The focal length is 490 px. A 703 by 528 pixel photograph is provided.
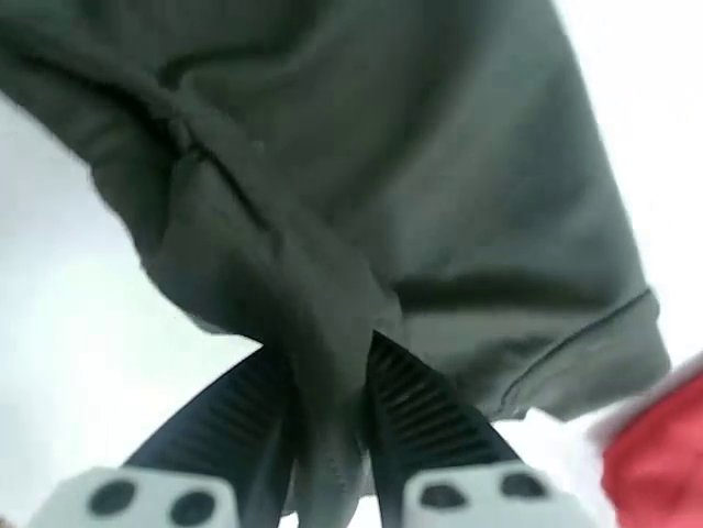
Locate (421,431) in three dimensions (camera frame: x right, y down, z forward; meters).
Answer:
(0.011, 0.030, 0.090)

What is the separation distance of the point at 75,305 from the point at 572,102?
17.0 centimetres

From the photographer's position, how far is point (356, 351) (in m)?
0.13

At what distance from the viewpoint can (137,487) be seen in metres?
0.07

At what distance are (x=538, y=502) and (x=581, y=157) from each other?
0.385ft

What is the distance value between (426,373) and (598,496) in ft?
0.50

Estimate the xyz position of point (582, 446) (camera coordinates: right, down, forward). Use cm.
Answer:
(8.8, 7.3, 20.0)

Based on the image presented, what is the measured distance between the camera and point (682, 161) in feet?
0.55

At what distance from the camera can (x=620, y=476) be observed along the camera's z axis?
18.6 cm

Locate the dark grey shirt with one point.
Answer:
[363,155]

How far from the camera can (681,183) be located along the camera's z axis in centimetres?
16.9

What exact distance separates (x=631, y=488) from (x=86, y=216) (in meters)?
0.21

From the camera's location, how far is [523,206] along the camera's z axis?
0.522 ft

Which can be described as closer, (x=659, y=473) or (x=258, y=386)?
(x=258, y=386)

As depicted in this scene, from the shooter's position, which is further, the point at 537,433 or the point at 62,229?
the point at 537,433

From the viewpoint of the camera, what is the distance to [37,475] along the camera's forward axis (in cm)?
18.2

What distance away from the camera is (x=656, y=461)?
0.18 m

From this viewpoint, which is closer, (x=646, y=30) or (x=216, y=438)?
(x=216, y=438)
